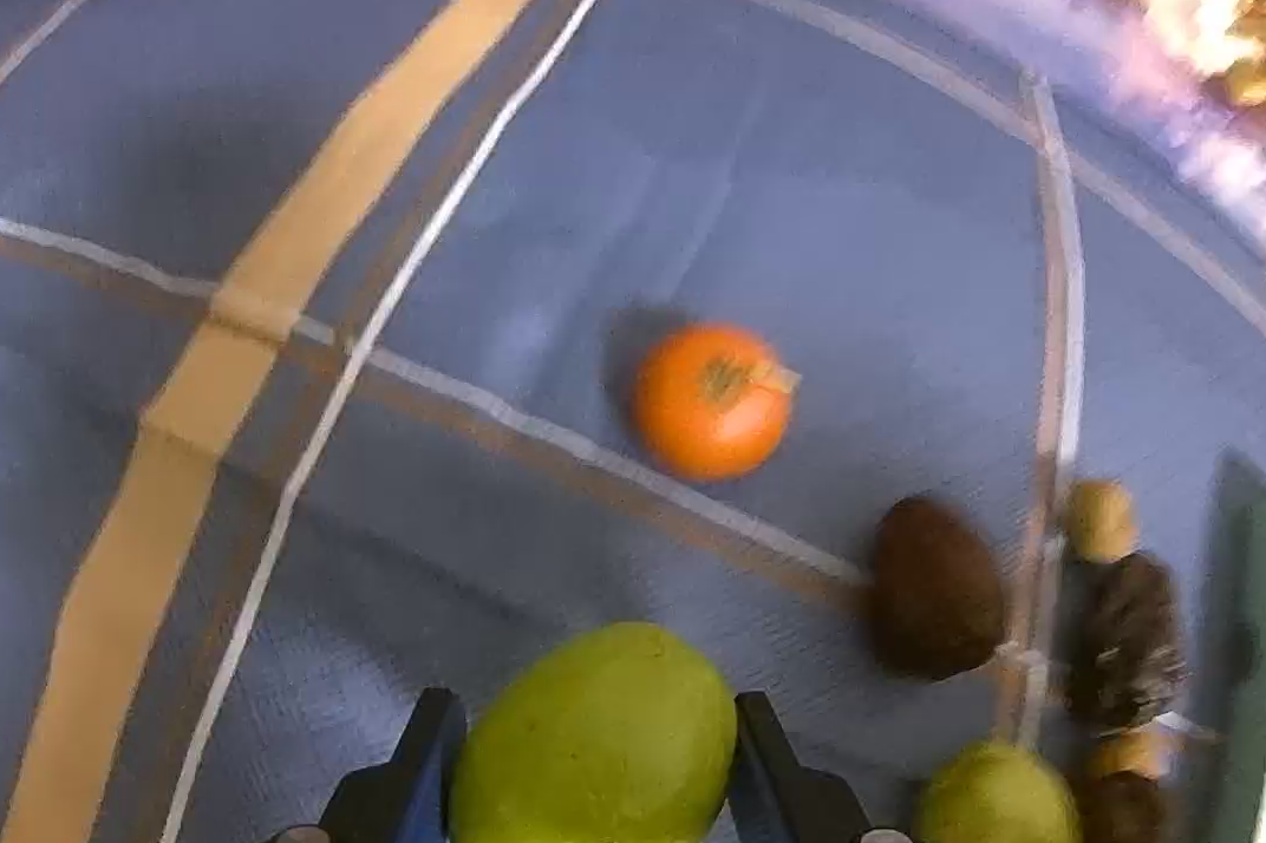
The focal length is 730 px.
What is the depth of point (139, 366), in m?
0.16
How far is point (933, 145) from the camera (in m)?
0.22
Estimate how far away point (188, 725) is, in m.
0.14
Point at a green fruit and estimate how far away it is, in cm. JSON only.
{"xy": [595, 769], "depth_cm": 9.4}
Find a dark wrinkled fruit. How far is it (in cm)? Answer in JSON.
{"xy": [937, 577], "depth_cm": 14.5}
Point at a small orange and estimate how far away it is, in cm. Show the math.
Location: (713, 396)
Opposite edges: (697, 480), (728, 325)
Size in the image = √((728 - 697)² + (480 - 325)²) = 158 px
Physical size ≈ 3.5 cm
Distance from the camera = focal length × physical size / size in the image = 730 × 3.5 / 158 = 16.2 cm
